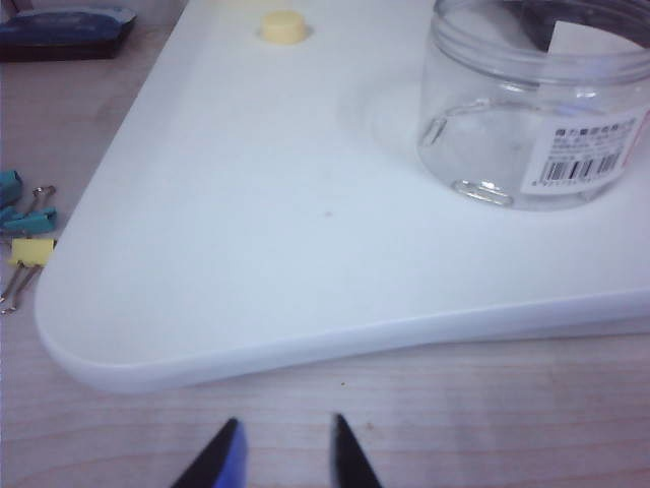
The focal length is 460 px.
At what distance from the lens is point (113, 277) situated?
187 mm

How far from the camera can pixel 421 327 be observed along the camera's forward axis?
0.168 m

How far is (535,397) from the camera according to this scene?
200 mm

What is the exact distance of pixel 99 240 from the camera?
202mm

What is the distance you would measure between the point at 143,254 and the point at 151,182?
0.050m

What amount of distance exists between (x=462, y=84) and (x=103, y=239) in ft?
0.541

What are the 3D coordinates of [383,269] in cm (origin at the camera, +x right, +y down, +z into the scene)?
(2.0, 1.0, 18.3)

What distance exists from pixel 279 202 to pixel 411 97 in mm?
116

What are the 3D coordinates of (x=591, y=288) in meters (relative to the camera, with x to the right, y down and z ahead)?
(0.096, 0.016, 0.172)

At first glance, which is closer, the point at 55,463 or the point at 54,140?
the point at 55,463

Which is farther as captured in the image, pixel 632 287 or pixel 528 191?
pixel 528 191

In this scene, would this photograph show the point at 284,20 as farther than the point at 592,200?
Yes

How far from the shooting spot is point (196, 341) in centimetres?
16.4

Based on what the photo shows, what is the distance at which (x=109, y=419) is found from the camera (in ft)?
0.661

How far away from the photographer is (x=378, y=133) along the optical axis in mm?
250

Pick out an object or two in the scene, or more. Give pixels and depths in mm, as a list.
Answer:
- yellow round cap (282, 26): 334 mm
- box (538, 102): 172 mm

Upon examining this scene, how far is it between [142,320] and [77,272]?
0.042 meters

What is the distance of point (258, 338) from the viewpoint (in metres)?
0.164
